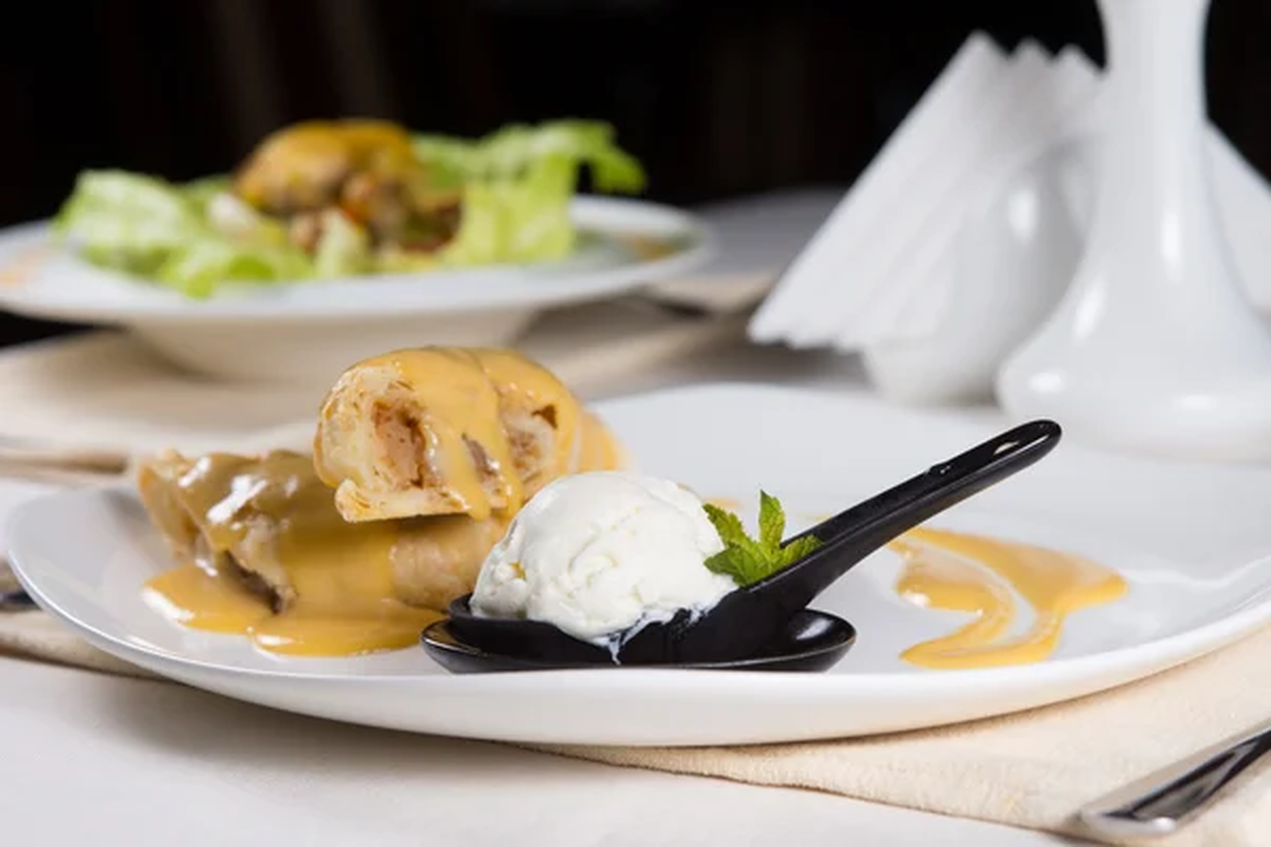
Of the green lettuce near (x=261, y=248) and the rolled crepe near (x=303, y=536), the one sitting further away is the green lettuce.
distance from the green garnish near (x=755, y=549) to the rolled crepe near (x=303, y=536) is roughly 4.1 inches
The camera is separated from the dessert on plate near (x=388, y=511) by 22.1 inches.
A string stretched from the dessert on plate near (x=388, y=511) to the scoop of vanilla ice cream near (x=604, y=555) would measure 2.4 inches.
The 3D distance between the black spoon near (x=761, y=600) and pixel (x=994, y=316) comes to 10.2 inches.
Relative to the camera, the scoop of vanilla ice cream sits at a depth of 20.5 inches.
